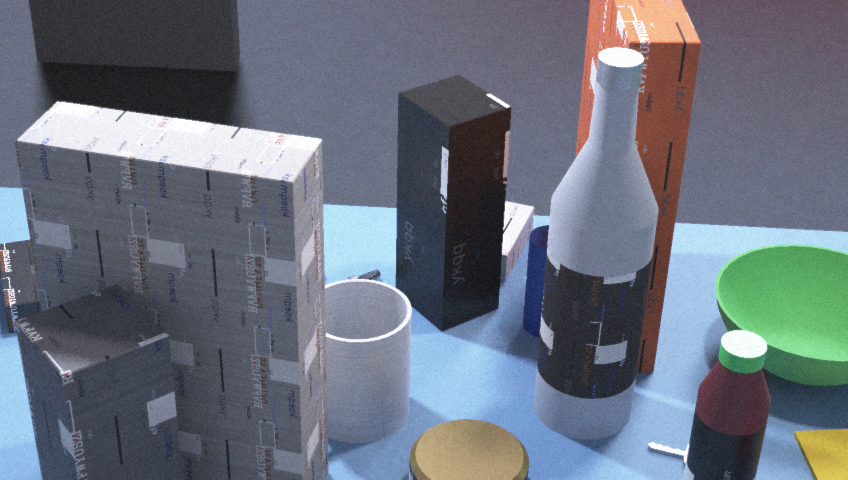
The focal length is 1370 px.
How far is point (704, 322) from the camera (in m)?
1.174
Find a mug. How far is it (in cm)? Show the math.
Location: (366, 364)
Edge pixels: (368, 280), (368, 441)
Span in the image = 441 - 280 = 161 px
True span: about 12.2 cm
Distance = focal length * true span / span in the image = 1370 * 12.2 / 161 = 103.8 cm
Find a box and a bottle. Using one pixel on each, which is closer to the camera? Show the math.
Box: at (451, 199), depth: about 108.6 cm
Bottle: at (730, 412), depth: about 91.2 cm
Comparison: 91.2 < 108.6
Closer: bottle
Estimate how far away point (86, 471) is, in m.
0.845
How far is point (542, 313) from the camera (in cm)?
102.2
